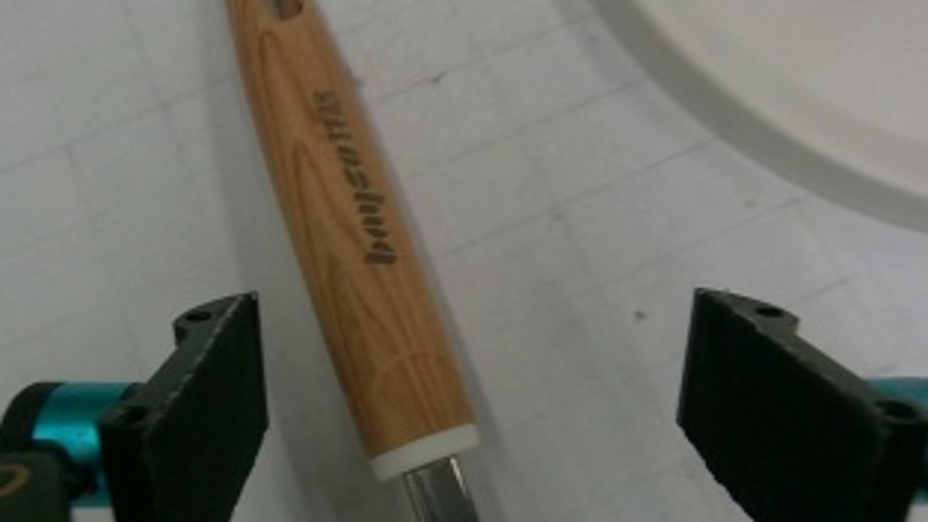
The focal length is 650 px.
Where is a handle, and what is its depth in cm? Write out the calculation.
Pixel: (330, 176)
Edges: (286, 222), (390, 185)
Size in pixels = √((390 - 286)² + (222 - 185)²) = 110 px
Actual size ≈ 2.0 cm
Distance from the camera = focal length · actual size / size in pixels = 650 · 2.0 / 110 = 11.8 cm
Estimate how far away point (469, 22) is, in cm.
14.8
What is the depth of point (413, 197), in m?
0.140
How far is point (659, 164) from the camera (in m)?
0.140
